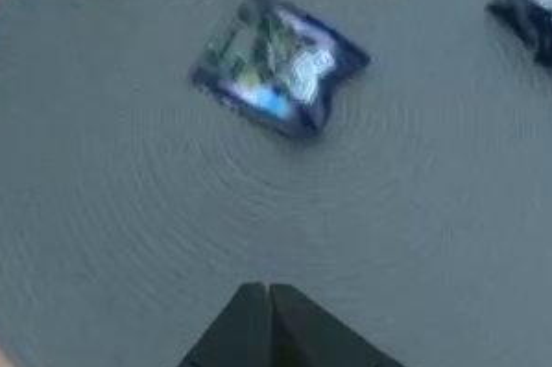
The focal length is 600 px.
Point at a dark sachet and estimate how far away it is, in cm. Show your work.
Position in the image: (277, 59)
Edges: (245, 113), (313, 17)
Size in the image = √((313 - 245)² + (113 - 17)²) = 118 px
Real size ≈ 6.3 cm
Depth = focal length · real size / size in the image = 600 · 6.3 / 118 = 32.0 cm
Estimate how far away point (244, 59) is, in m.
0.308
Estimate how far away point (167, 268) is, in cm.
27.8
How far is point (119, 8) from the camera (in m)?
0.329
